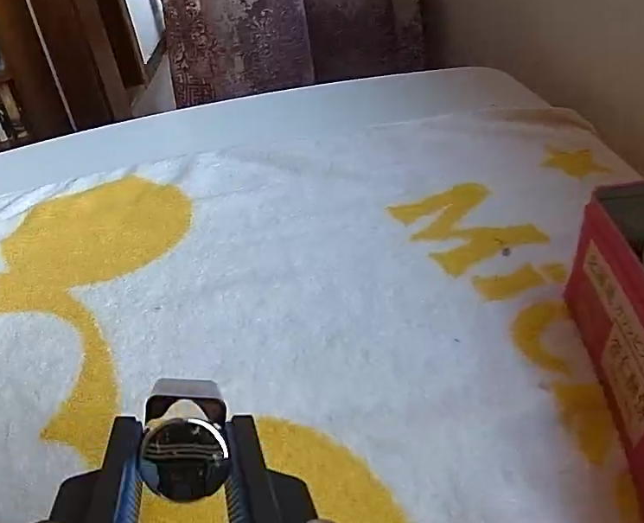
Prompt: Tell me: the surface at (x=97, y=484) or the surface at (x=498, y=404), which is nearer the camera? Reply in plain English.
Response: The surface at (x=97, y=484).

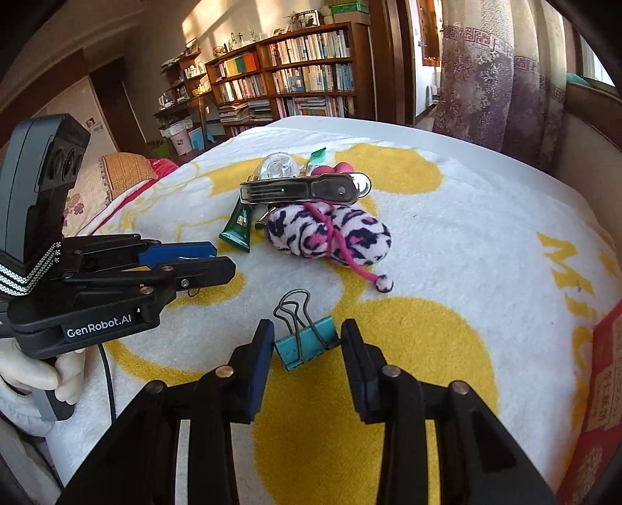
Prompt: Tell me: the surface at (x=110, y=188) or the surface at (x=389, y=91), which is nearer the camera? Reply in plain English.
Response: The surface at (x=110, y=188).

